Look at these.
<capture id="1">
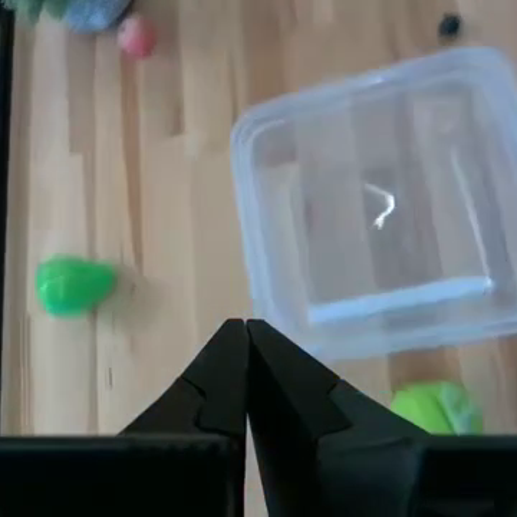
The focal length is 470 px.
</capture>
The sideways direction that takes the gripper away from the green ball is right.
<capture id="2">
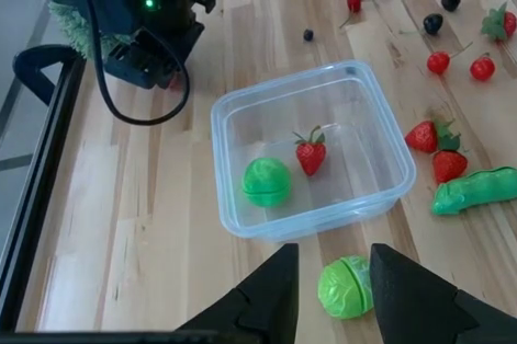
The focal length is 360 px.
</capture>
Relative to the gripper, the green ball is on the right.
